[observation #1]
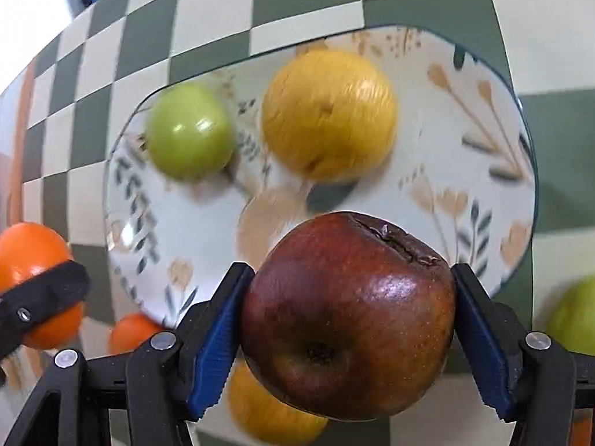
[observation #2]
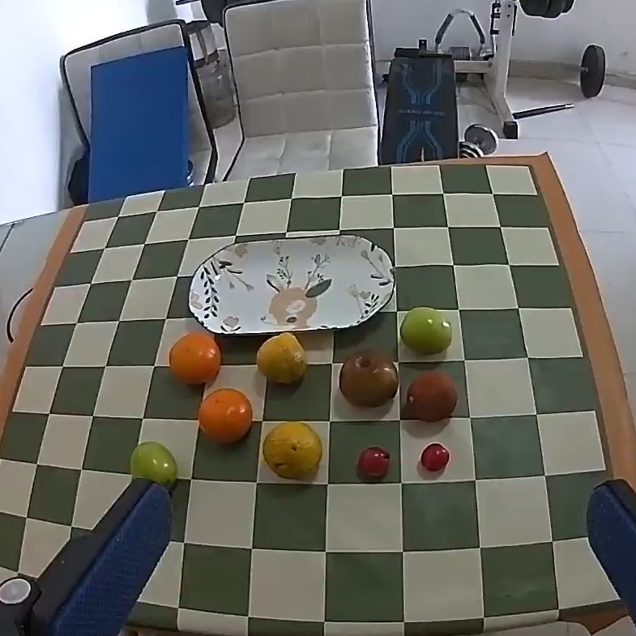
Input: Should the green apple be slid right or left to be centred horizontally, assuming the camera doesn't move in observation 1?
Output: right
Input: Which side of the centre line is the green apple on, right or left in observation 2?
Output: right
